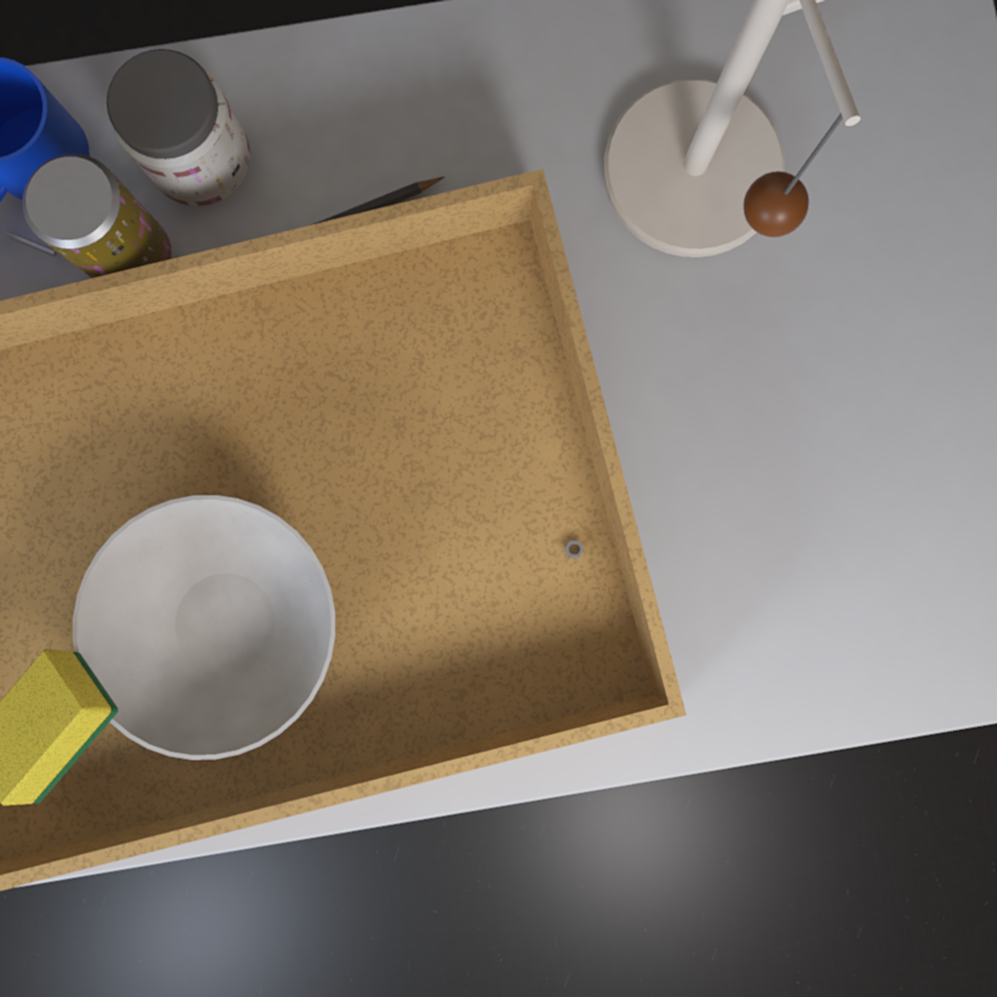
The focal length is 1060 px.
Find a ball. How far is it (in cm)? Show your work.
Position in the image: (776, 204)
Opposite edges: (753, 182), (798, 226)
Size in the image = √((798 - 753)² + (226 - 182)²) = 63 px
Physical size ≈ 3.8 cm
Distance = focal length · physical size / size in the image = 1060 · 3.8 / 63 = 63.9 cm
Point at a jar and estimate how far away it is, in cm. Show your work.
Position in the image: (177, 127)
Opposite edges: (126, 61), (234, 191)
Size in the image = √((234 - 126)² + (191 - 61)²) = 169 px
Physical size ≈ 11.9 cm
Distance = focal length · physical size / size in the image = 1060 · 11.9 / 169 = 74.6 cm
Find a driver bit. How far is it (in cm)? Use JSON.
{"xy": [31, 243], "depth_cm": 83.1}
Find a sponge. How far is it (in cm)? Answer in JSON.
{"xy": [49, 724], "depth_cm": 69.9}
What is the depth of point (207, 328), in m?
0.827
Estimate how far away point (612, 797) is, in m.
1.389
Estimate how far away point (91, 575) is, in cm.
75.1
